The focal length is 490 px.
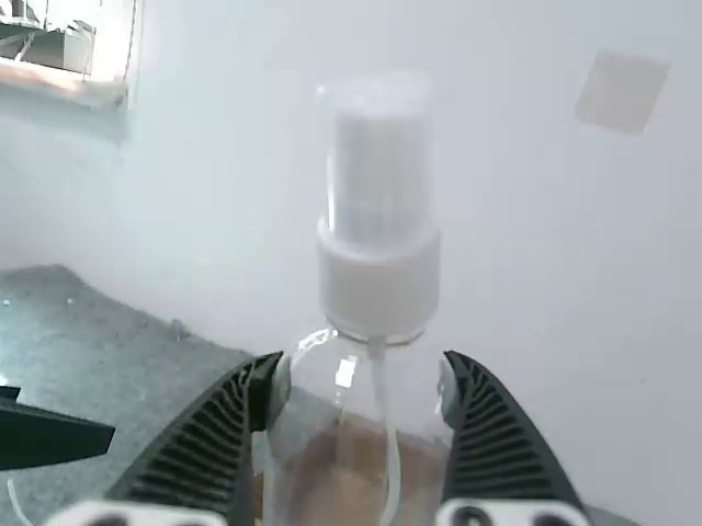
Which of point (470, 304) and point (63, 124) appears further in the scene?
point (63, 124)

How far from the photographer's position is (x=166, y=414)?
47.6 centimetres

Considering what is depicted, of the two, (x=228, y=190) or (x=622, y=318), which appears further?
(x=228, y=190)

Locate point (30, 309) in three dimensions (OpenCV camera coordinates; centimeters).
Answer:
(-41.3, 5.7, 61.8)

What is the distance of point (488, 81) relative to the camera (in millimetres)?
461

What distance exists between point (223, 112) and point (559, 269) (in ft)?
1.335

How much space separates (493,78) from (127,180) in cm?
47.6

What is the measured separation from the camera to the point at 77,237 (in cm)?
70.7

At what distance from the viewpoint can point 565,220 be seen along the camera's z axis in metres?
0.456

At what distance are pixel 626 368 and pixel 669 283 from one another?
0.085m

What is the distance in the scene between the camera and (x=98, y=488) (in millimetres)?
375

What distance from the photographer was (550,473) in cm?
8.2

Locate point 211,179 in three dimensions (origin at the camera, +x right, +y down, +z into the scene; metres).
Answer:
(-0.183, -0.103, 0.602)

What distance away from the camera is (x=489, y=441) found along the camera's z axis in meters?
0.093

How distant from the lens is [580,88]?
433mm

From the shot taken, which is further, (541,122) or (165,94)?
(165,94)

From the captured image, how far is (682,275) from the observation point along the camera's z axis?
1.404 feet

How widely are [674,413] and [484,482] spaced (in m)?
0.450

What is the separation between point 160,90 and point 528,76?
0.427m

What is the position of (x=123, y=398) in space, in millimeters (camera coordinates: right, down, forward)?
(-234, 132, 488)

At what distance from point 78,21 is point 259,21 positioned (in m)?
0.277
